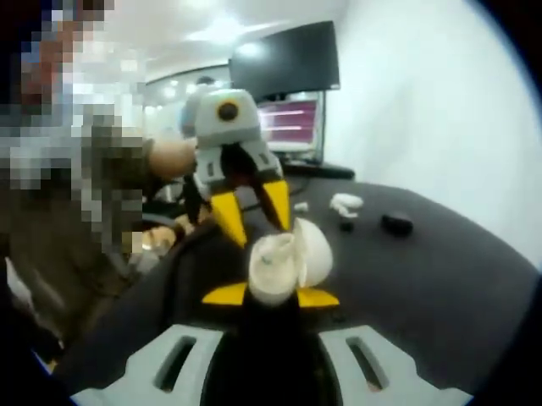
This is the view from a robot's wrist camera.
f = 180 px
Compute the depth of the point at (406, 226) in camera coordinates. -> 21.8cm
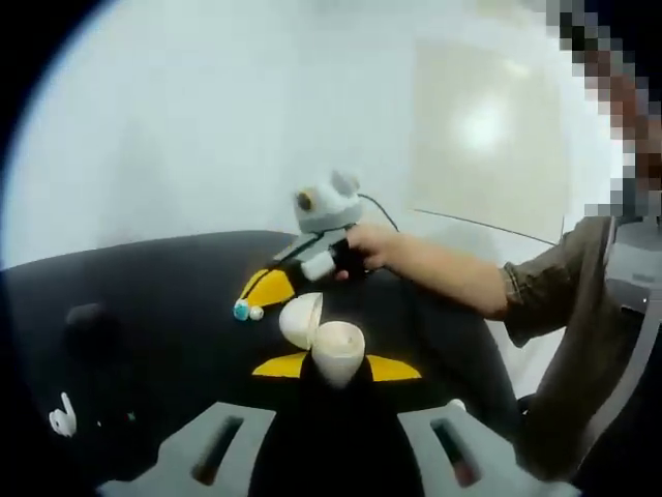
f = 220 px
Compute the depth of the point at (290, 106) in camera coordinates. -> 72.0cm
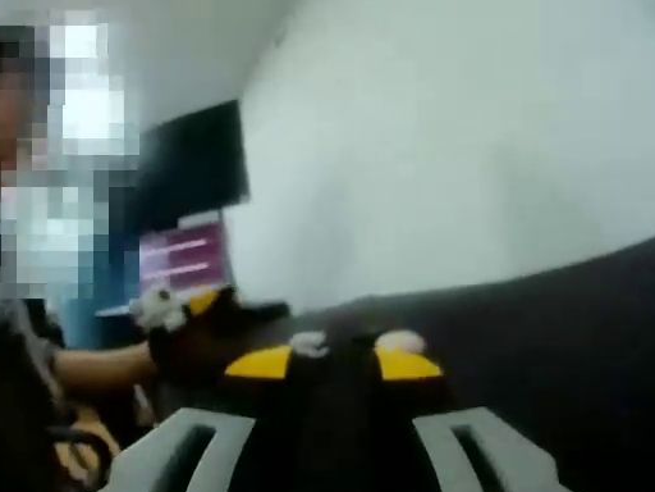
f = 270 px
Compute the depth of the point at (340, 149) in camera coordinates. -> 100.1cm
